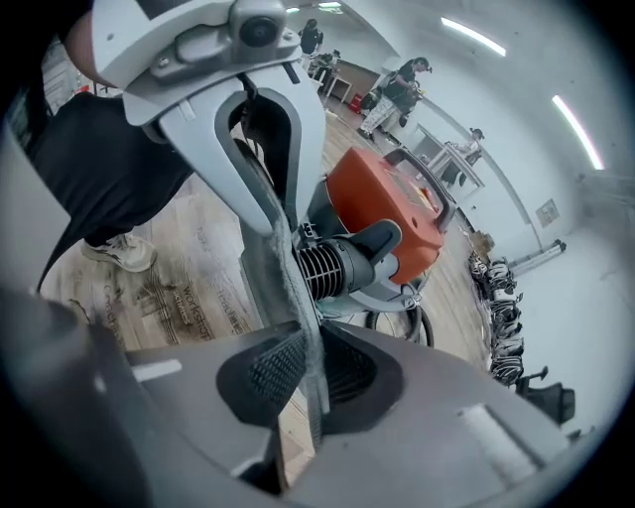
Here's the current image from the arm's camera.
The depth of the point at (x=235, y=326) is 14.2 in.
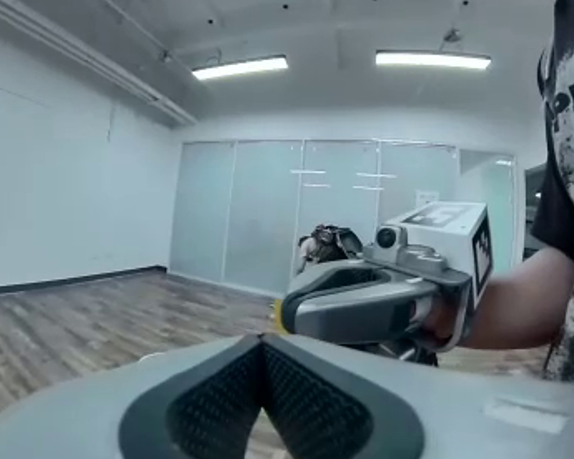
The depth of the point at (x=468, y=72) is 119.4 in.
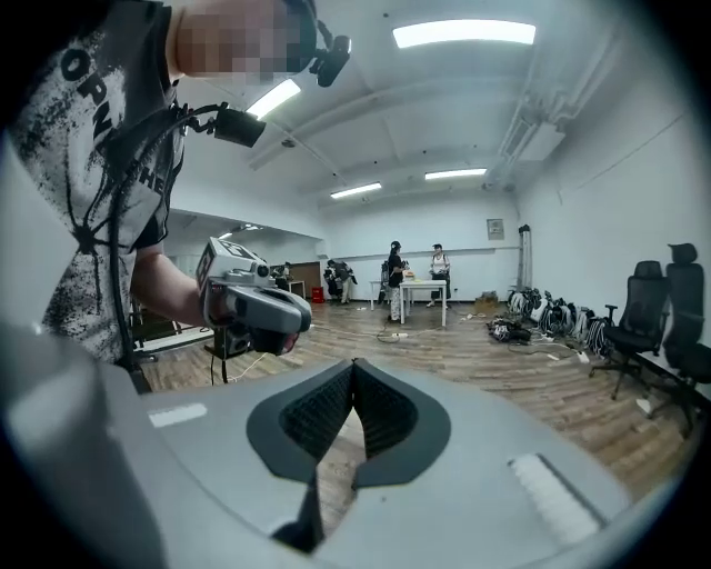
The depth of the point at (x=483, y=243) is 198.2 in.
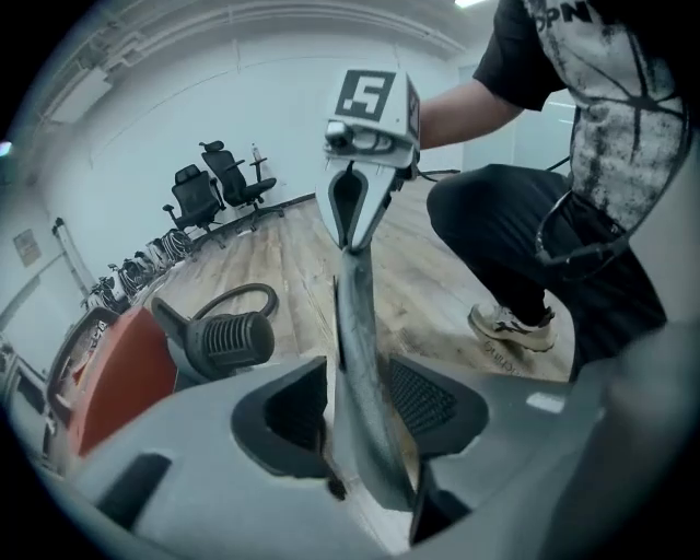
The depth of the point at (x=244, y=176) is 71.7 in.
